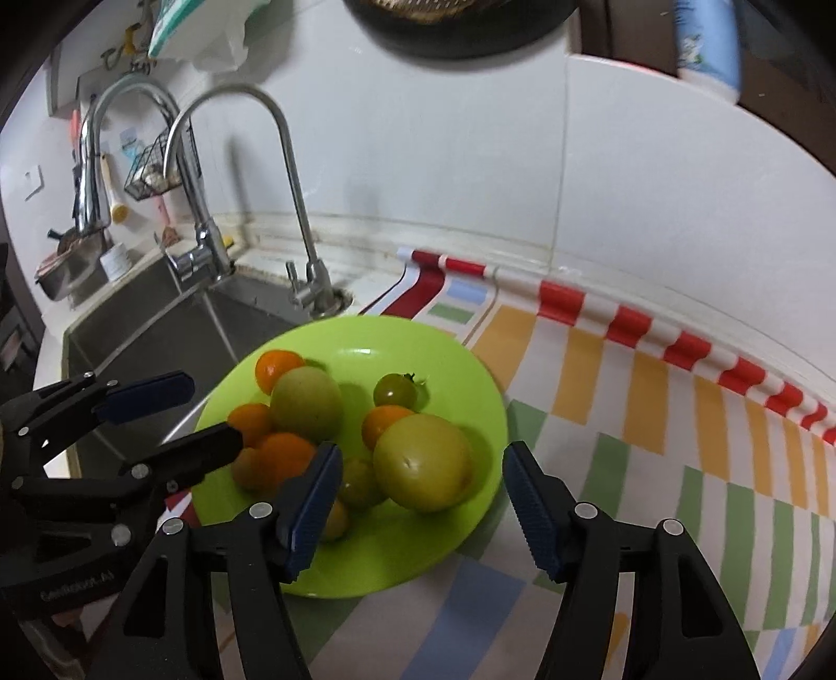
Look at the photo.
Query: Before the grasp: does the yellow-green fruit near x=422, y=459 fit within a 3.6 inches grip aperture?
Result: Yes.
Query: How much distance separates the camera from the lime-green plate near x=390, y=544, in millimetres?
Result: 144 millimetres.
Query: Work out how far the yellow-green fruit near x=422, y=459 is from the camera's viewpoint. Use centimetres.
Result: 14.0 centimetres.
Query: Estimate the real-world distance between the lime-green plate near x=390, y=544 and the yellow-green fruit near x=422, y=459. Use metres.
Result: 0.052 metres.
